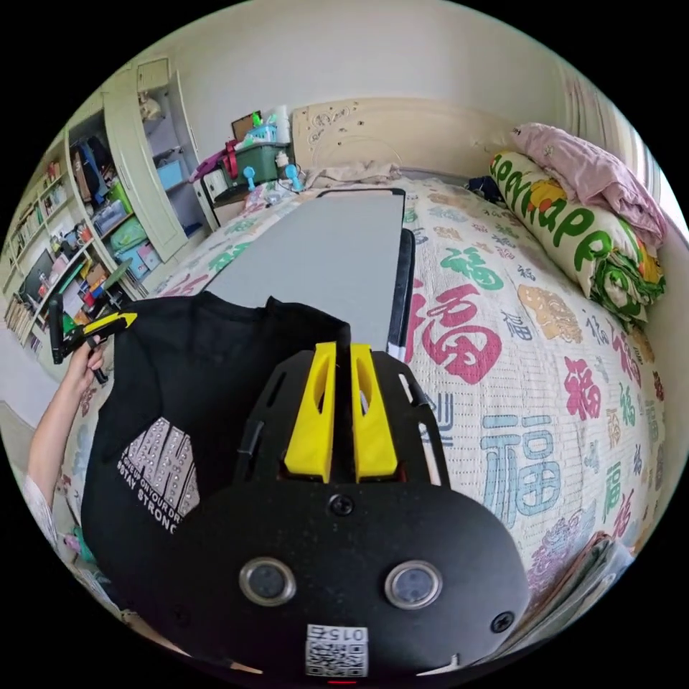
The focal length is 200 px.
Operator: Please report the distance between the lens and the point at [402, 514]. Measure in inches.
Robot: 1.6 in
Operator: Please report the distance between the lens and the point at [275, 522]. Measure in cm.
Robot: 3.9 cm
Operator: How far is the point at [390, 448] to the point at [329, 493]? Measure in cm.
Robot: 2.7 cm
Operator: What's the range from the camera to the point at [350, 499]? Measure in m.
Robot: 0.046 m
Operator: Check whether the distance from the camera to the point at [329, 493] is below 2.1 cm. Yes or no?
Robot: no
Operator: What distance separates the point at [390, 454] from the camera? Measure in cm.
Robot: 6.3 cm
